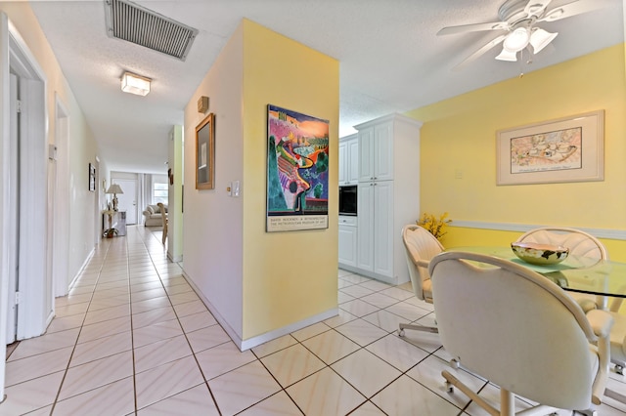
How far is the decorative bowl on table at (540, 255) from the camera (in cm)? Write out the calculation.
Edges: (510, 247), (568, 253)
Real size ≈ 34.2 cm
Size in pixels = √((568 − 510)² + (253 − 247)²) = 58 px
Focal length ≈ 250 px
Distance from the camera = focal length × real size ÷ size in pixels = 250 × 34.2 ÷ 58 = 147.4 cm
